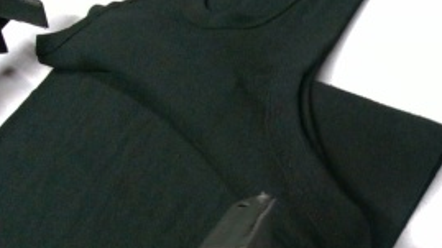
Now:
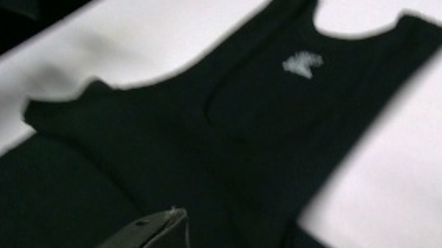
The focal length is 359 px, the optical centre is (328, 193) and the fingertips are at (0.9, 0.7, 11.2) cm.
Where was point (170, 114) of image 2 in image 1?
[169, 11]
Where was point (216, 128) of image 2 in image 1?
[217, 12]
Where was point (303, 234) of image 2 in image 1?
[322, 85]
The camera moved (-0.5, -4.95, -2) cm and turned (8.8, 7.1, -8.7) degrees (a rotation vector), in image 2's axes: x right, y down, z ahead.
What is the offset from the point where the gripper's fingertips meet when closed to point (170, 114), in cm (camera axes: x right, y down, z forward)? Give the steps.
Match in image 1: (169, 11)
Lens distortion: small
Without the rotation = (169, 11) rotated by (-8.8, -7.1, 8.7) degrees = (152, 43)
Parallax in y = 43 - 114 = -71 px
Pixels from centre = 43 - 193 = -150 px
Depth = (focal length × move down - pixels from centre × move ahead) / parallax = (359 × (-4.95) - (-150) × (-2)) / (-71) = (-1777.05 - 300) / (-71) = -2077.05 / (-71) = 29.3 cm
Right of the camera ≈ -13.0 cm
Down from the camera ≈ -6.6 cm
From the fingertips = (right, down, depth) - fingertips = (-13.0, -6.6, 29.3) - (0.9, 0.7, 11.2) = (-13.9, -7.3, 18.1) cm
Between the fingers? no
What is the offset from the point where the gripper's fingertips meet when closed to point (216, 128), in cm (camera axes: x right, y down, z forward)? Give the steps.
Match in image 1: (217, 12)
Lens distortion: small
Without the rotation = (217, 12) rotated by (-8.8, -7.1, 8.7) degrees = (200, 54)
Parallax in y = 54 - 128 = -74 px
Pixels from centre = 54 - 193 = -139 px
Depth = (focal length × move down - pixels from centre × move ahead) / parallax = (359 × (-4.95) - (-139) × (-2)) / (-74) = (-1777.05 - 278) / (-74) = -2055.05 / (-74) = 27.8 cm
Right of the camera = (x - centre x) × depth / focal length = (216 - 328) × 27.8 / 359 = -8.7 cm
Down from the camera = (y - centre y) × depth / focal length = (128 - 193) × 27.8 / 359 = -5.0 cm
From the fingertips = (right, down, depth) - fingertips = (-8.7, -5.0, 27.8) - (0.9, 0.7, 11.2) = (-9.6, -5.7, 16.6) cm
Between the fingers? no
